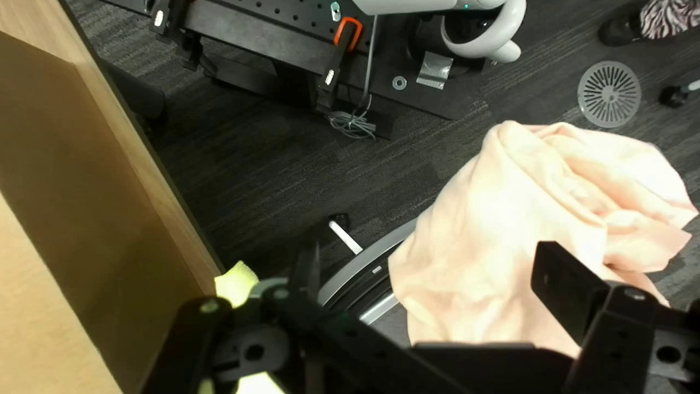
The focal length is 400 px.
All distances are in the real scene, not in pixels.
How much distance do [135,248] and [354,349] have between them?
0.48m

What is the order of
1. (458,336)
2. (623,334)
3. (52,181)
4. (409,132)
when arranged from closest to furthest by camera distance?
1. (623,334)
2. (458,336)
3. (52,181)
4. (409,132)

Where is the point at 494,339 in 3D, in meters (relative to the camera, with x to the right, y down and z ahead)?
(0.080, 0.079, 0.226)

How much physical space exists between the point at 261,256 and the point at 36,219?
102.0 cm

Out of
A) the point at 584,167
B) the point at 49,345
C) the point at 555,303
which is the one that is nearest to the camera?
the point at 555,303

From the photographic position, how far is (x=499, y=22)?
0.42 m

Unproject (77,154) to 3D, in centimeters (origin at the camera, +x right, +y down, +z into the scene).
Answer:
(-32.2, -5.2, 47.1)

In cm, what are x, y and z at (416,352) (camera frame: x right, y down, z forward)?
(1.5, 3.6, 9.4)

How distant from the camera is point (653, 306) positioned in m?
0.11

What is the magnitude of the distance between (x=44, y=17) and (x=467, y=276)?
2.272 ft

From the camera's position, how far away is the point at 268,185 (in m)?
1.35

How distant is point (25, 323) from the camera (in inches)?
13.34

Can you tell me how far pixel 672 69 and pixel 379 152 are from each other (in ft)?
3.65

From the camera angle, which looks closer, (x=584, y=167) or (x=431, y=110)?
(x=584, y=167)

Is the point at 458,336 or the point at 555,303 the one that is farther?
the point at 458,336

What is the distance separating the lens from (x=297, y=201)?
4.463 ft

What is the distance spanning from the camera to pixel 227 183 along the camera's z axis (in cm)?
134.1

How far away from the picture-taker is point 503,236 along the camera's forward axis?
8.55 inches

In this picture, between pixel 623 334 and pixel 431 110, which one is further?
pixel 431 110

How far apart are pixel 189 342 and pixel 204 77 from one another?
1380mm

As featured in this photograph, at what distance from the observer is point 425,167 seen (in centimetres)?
138.8

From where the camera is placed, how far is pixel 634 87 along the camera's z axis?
4.734ft

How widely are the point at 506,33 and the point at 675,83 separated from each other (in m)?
1.46
